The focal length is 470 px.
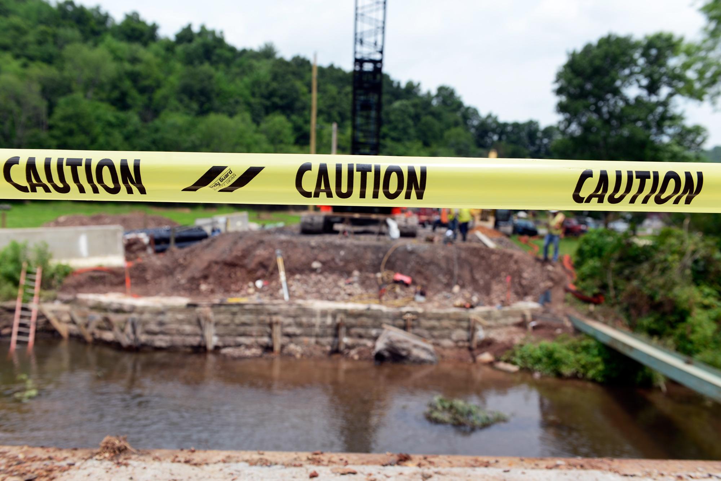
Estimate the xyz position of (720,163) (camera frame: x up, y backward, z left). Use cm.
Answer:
(55, -339, -258)

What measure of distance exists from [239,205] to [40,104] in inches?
1156

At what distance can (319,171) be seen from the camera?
3.29 metres

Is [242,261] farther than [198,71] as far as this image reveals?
No

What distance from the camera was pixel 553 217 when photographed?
16484mm

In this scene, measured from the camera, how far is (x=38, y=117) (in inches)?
2281

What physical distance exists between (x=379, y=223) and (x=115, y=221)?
52.5 ft

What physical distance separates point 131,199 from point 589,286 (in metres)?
15.0

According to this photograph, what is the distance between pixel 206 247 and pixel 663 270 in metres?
15.4

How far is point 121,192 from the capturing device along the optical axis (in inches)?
132

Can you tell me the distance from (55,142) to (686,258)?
65.4 m

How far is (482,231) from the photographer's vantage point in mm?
25812

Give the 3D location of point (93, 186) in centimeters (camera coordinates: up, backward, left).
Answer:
(38, -333, 188)

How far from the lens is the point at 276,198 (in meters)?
3.37

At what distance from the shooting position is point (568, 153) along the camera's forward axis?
42.1 meters

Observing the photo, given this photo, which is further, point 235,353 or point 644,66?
point 644,66

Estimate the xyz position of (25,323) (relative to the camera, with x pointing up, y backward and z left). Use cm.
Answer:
(-261, -1502, 1061)

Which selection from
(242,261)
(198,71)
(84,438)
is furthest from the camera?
(198,71)

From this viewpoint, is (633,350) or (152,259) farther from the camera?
(152,259)

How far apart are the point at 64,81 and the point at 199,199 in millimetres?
76313

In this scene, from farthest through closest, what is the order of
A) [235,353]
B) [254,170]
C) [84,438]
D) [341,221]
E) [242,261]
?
[341,221]
[242,261]
[235,353]
[84,438]
[254,170]

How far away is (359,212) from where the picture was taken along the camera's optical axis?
77.8 feet

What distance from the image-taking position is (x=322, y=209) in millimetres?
25203
